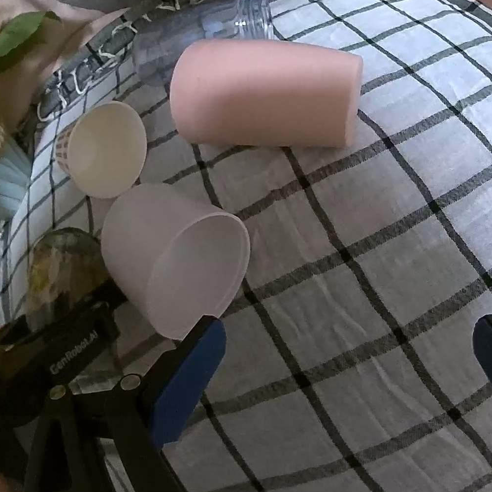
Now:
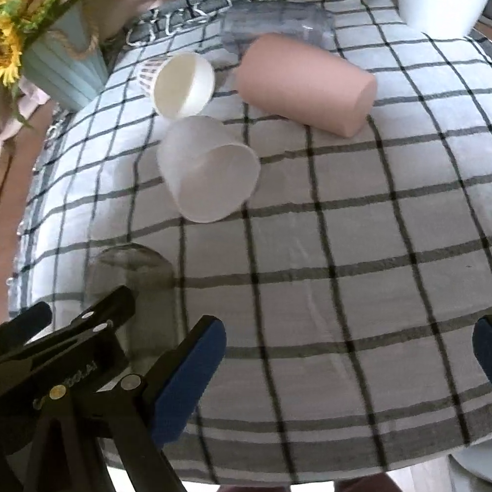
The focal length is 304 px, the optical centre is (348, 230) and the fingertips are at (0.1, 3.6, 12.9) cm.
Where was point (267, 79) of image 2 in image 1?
[212, 103]
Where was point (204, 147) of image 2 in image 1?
[168, 232]
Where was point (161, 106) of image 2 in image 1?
[87, 183]
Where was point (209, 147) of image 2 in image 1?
[176, 232]
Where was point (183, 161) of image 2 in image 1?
[141, 256]
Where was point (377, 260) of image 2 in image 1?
[449, 298]
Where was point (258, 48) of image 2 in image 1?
[186, 68]
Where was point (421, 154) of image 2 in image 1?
[442, 141]
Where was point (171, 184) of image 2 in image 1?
[131, 290]
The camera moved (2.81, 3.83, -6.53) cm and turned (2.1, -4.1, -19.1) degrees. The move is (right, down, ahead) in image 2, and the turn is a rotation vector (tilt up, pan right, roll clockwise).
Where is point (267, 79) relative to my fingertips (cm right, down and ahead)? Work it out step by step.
Same point in image 1: (212, 103)
Lens distortion: too large to triangulate
Depth ≈ 21.8 cm
Right of the camera ≈ -6.6 cm
Down from the camera ≈ -12.2 cm
Offset = (right, down, depth) − fingertips = (-6.6, -12.2, 21.8) − (0.1, 3.6, 12.9) = (-6.7, -15.8, 8.9) cm
Between the fingers? no
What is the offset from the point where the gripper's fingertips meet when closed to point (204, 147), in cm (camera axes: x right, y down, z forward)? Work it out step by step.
Same point in image 1: (168, 232)
Lens distortion: too large to triangulate
Depth ≈ 17.5 cm
Right of the camera ≈ -9.3 cm
Down from the camera ≈ -5.4 cm
Offset = (right, down, depth) − fingertips = (-9.3, -5.4, 17.5) − (0.1, 3.6, 12.9) = (-9.4, -9.0, 4.6) cm
Between the fingers? no
